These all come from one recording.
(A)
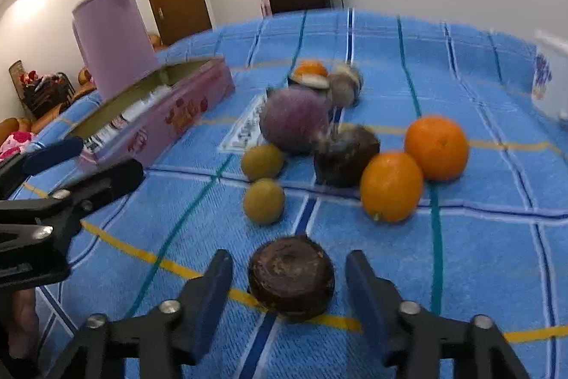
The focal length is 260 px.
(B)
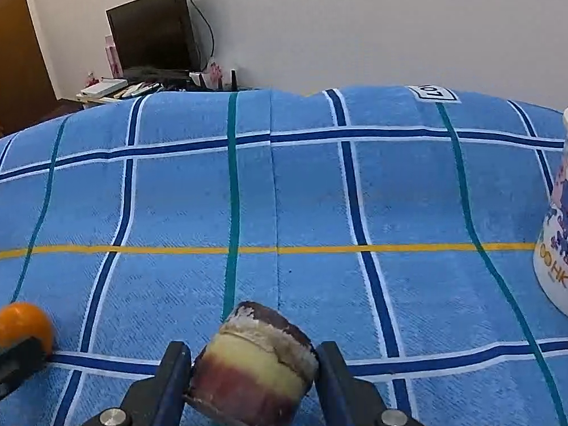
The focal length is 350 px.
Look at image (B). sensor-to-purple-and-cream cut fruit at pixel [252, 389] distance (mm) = 93
